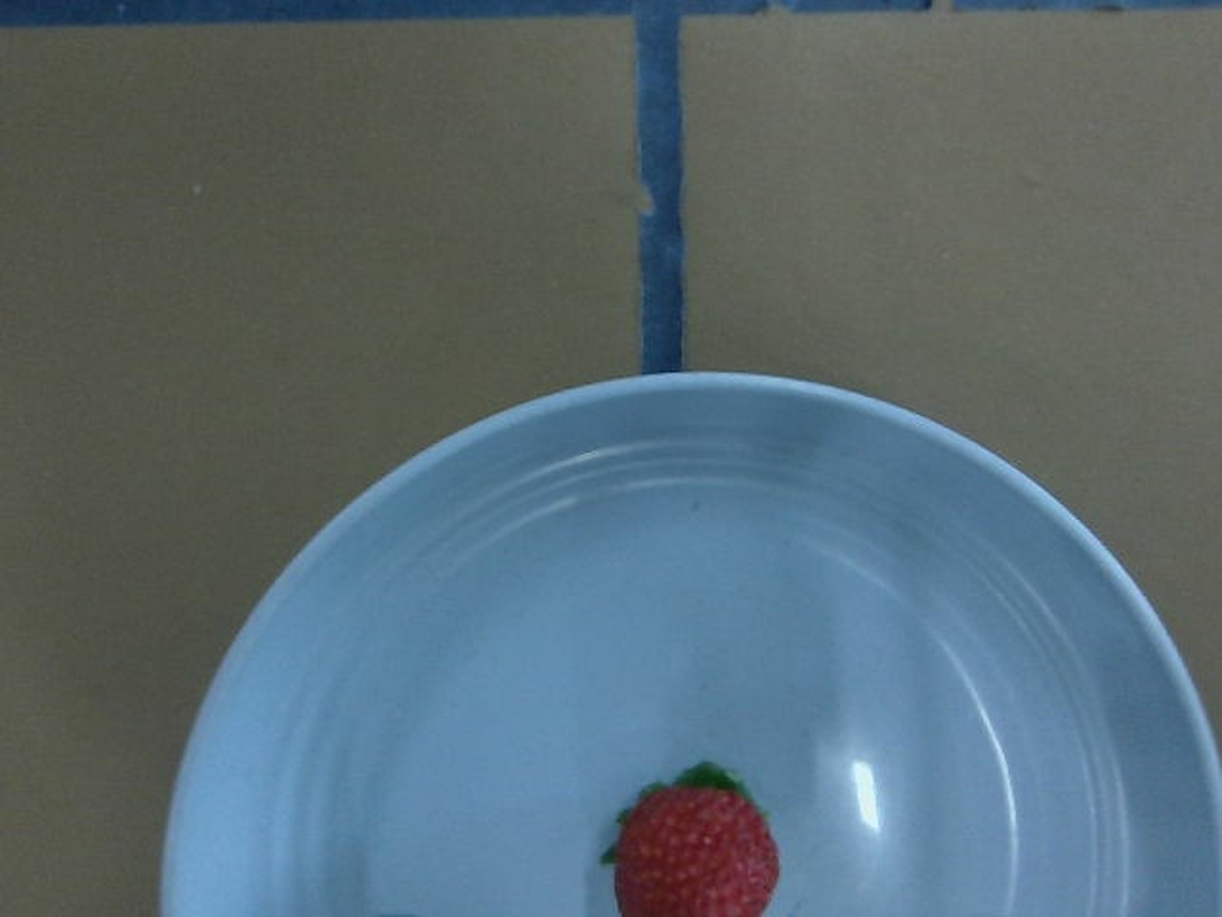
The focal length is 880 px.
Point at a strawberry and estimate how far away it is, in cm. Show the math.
Position in the image: (699, 853)
Edges: (615, 839), (774, 839)
Apparent size = 774 - 615 = 159 px
Physical size ≈ 3.3 cm
Distance from the camera = focal length * physical size / apparent size = 880 * 3.3 / 159 = 18.3 cm
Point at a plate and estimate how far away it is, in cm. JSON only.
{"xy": [382, 629], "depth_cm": 17.5}
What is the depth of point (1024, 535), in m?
0.17
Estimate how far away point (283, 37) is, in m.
0.19
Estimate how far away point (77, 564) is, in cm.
18.8
